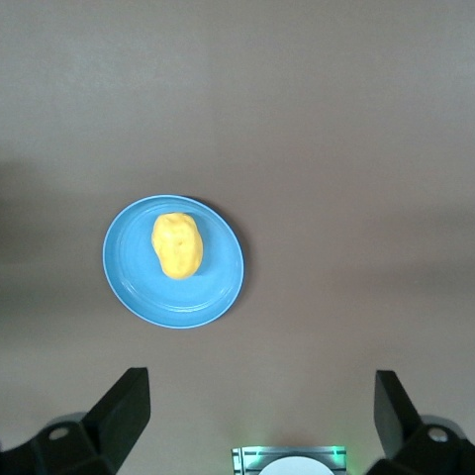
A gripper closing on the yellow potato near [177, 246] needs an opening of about 0.060 metres.
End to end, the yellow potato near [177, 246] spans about 0.087 metres.
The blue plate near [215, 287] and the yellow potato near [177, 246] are 0.096 metres apart.
